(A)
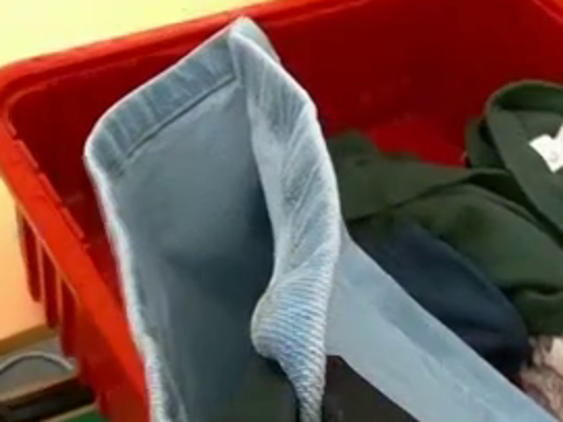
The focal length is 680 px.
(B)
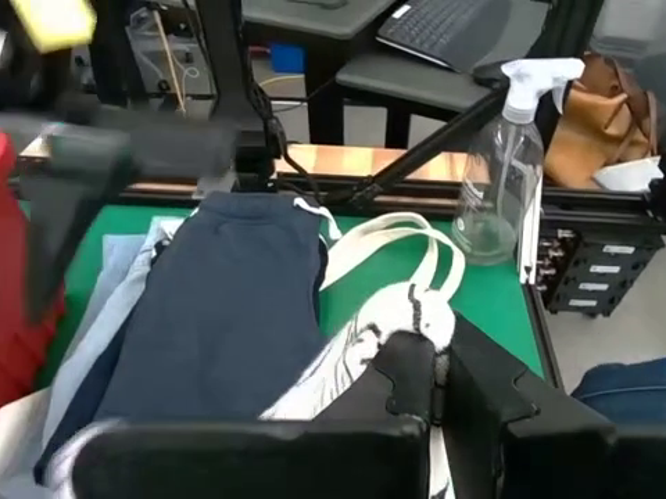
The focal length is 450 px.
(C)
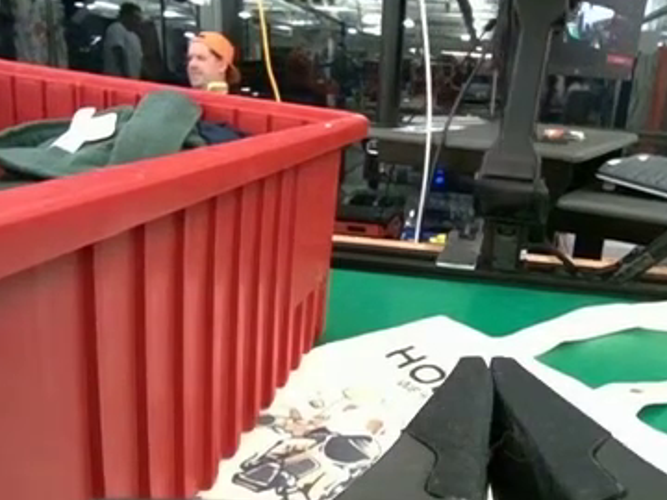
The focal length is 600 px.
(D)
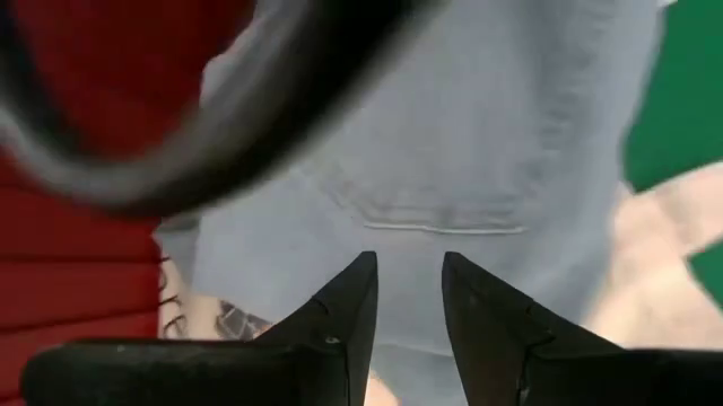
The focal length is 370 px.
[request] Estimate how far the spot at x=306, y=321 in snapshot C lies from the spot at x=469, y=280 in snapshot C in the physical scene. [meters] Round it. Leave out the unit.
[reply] 0.31
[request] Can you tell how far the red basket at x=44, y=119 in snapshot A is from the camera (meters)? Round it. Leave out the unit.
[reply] 0.50
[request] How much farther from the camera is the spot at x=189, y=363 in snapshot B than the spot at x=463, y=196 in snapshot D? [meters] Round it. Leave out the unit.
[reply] 0.20
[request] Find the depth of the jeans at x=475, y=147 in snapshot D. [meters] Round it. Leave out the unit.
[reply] 0.18
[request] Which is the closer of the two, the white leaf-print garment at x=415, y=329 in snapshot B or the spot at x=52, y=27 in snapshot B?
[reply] white leaf-print garment at x=415, y=329 in snapshot B
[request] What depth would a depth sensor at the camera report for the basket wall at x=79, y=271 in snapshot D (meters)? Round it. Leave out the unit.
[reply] 0.19
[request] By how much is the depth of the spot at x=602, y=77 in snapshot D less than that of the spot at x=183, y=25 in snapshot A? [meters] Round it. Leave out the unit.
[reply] 0.40
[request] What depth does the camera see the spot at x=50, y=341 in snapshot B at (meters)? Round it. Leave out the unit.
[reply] 0.50
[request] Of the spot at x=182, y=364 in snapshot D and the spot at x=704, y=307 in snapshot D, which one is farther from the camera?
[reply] spot at x=704, y=307 in snapshot D
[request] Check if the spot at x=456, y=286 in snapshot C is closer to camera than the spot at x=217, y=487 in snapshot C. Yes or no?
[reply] No
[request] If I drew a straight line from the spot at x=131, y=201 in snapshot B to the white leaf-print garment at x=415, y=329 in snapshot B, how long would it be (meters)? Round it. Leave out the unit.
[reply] 0.64
